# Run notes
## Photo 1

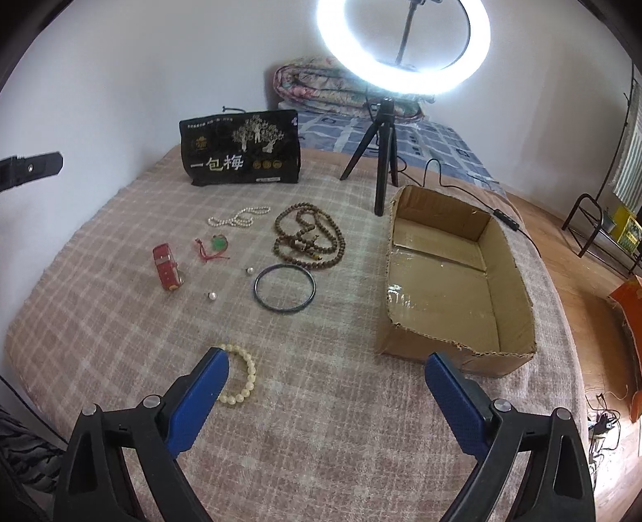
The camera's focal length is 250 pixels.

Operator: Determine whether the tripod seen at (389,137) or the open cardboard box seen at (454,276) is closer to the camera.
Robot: open cardboard box
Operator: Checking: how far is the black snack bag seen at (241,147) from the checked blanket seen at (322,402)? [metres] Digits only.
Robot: 0.443
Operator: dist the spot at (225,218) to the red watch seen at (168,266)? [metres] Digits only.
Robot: 0.156
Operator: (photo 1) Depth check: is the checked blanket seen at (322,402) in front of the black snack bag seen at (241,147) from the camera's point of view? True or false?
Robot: true
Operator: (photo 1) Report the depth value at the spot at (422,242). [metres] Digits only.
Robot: 0.354
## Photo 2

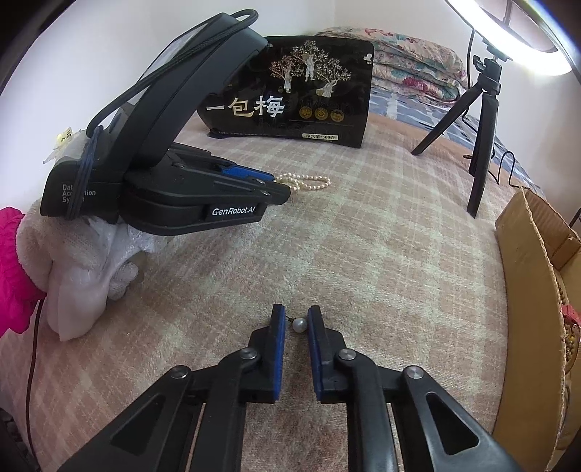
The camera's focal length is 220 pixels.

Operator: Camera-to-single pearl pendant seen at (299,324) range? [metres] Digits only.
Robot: 0.119
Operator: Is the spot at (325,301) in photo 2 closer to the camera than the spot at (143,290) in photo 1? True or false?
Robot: true
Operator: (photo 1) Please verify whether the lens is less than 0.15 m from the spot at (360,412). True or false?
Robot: false
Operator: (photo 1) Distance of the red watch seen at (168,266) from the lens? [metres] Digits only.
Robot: 0.248
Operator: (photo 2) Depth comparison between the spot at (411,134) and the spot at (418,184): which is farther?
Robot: spot at (411,134)
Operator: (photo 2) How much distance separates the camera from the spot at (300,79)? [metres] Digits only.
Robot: 0.214
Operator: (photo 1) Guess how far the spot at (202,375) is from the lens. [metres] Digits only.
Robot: 0.081
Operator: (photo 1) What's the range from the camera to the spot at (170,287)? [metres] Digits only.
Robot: 0.261
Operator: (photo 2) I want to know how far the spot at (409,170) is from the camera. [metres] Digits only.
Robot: 0.238
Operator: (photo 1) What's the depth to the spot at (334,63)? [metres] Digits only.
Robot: 0.880
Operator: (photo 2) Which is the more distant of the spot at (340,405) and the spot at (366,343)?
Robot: spot at (366,343)
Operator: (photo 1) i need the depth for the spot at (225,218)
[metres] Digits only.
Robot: 0.385
